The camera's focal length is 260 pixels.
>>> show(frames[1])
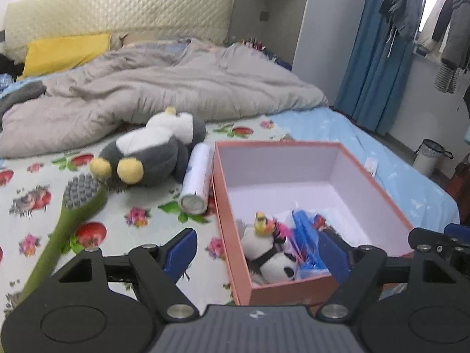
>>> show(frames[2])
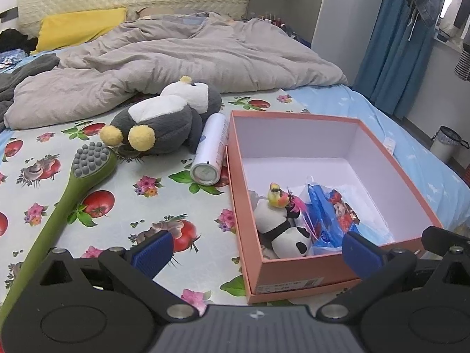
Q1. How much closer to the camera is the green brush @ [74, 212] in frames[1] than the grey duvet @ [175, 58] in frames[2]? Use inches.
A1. 13.8 inches.

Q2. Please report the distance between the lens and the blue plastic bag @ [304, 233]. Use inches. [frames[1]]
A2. ~16.4 inches.

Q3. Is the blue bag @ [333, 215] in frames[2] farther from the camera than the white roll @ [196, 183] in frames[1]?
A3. Nope.

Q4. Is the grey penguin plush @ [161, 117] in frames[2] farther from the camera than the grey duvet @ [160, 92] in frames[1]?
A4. Nope.

